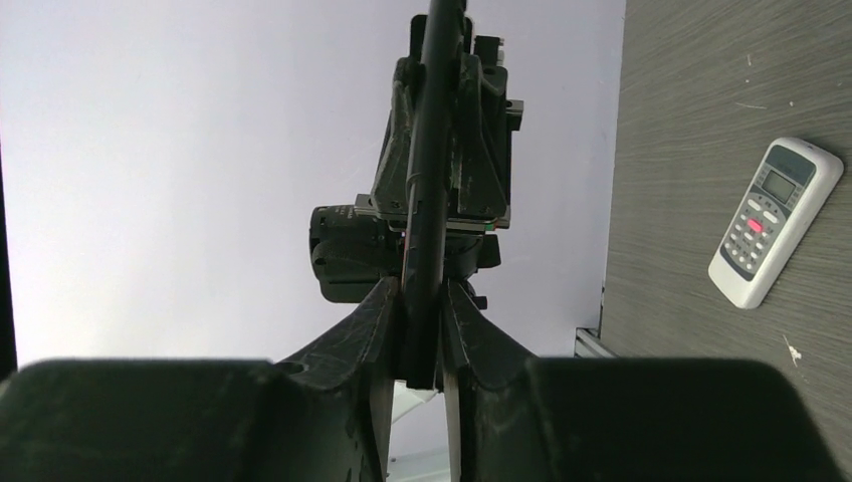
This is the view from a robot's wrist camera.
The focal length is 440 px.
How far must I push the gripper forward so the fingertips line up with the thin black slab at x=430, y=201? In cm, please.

About 1.2 cm.

